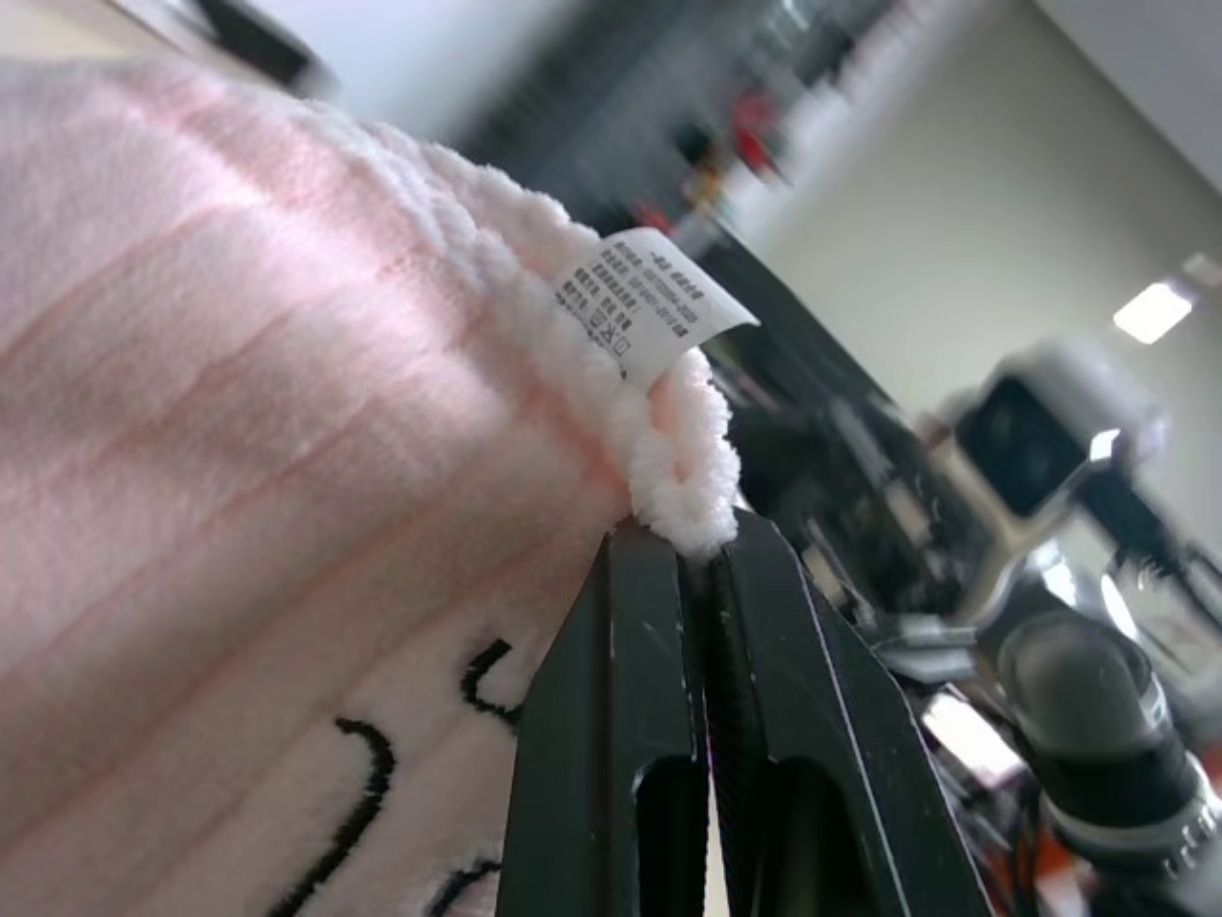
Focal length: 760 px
Tell me the width of the sewn-in care label seen at (650, 304) in the real world. In m, please. Around 0.018 m
How far into the scene is the sewn-in care label seen at (650, 304), counting from the camera? In m, please. Around 0.102 m
